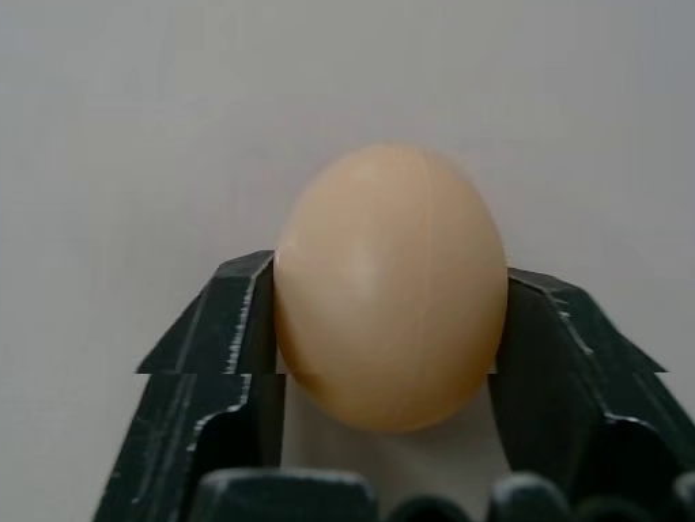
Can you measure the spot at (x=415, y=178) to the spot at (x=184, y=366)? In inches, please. 1.8 in
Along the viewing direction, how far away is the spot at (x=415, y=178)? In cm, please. 8.6 cm
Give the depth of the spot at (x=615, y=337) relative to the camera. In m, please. 0.069 m
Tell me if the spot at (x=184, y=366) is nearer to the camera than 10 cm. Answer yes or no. yes
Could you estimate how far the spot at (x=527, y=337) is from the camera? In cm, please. 7.8 cm
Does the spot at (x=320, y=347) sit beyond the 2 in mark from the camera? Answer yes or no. yes
